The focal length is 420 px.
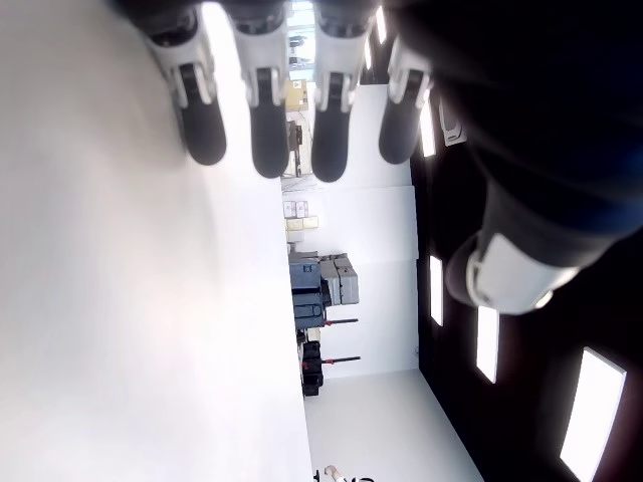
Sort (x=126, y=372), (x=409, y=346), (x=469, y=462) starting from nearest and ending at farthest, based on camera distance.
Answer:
(x=126, y=372)
(x=469, y=462)
(x=409, y=346)

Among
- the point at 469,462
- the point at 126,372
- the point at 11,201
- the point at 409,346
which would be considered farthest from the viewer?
the point at 409,346

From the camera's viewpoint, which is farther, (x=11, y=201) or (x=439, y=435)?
(x=439, y=435)

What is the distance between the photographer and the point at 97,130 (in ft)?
0.215

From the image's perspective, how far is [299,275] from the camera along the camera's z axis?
3.221 m

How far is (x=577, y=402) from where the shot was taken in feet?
6.869

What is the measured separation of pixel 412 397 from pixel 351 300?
1.329 m

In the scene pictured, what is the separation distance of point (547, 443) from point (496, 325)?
1051 millimetres

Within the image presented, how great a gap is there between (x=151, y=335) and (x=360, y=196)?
400.7 centimetres

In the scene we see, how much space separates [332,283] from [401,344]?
1452mm

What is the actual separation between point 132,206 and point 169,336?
32 mm

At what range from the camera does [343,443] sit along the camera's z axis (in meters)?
3.306

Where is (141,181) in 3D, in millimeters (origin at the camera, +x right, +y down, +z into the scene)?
(-39, -15, 85)

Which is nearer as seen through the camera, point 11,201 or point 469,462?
point 11,201

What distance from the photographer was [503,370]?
9.946 ft

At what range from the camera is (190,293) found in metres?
0.115

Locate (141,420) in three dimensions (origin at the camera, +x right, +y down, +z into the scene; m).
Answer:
(-0.035, 0.033, 0.071)

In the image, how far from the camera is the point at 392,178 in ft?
13.459

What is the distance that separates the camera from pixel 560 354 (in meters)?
2.400

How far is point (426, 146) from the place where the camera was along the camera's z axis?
3.904 meters

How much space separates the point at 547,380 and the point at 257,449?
2.975m

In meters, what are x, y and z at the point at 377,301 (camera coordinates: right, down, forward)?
(0.568, 0.522, 4.150)

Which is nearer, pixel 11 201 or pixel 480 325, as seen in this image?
pixel 11 201
